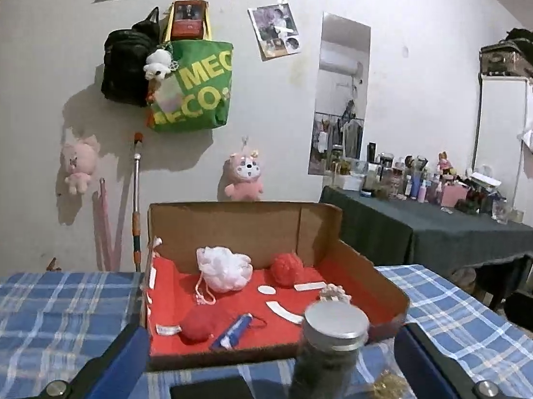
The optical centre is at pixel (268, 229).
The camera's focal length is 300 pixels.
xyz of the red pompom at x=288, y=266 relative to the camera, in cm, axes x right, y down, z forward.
(3.0, 4.5, 51.9)
